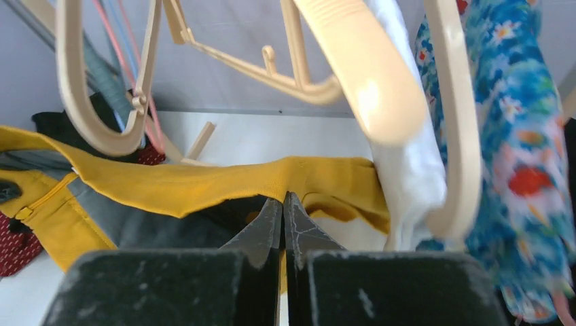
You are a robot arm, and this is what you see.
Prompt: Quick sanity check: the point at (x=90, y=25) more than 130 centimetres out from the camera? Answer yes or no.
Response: No

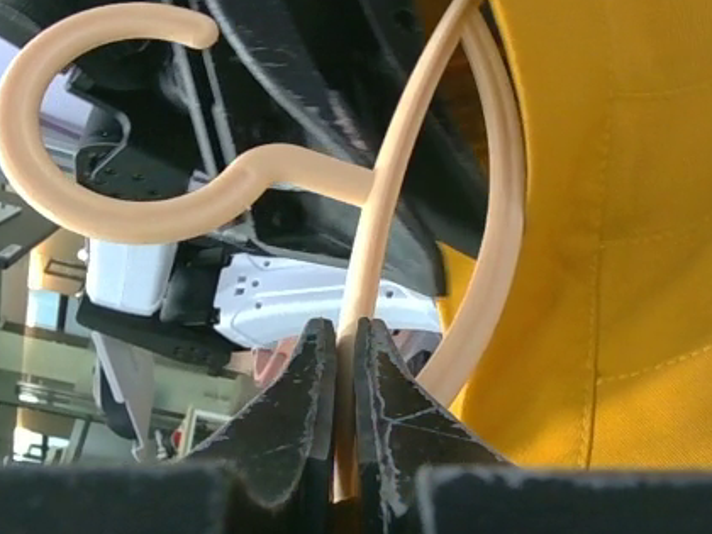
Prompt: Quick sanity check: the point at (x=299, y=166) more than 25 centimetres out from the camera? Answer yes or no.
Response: No

